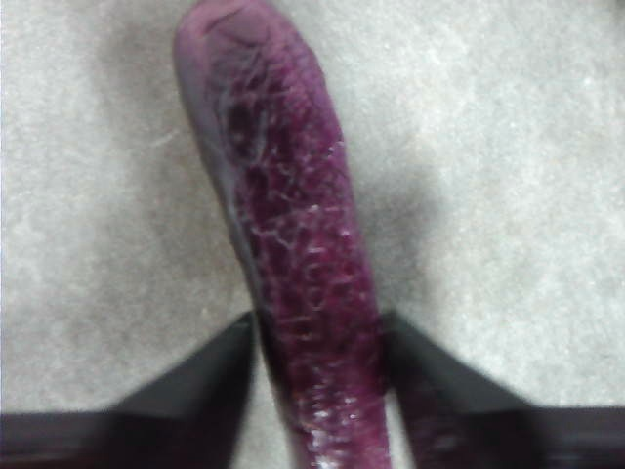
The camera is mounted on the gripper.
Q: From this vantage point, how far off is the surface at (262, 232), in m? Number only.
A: 0.111
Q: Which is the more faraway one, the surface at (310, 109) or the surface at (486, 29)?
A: surface at (486, 29)
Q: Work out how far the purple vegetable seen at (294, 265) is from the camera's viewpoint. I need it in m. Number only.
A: 0.111
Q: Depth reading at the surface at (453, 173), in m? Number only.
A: 0.164
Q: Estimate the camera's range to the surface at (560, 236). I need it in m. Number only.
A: 0.167
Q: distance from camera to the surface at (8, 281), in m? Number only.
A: 0.144
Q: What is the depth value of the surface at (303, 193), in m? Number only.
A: 0.110
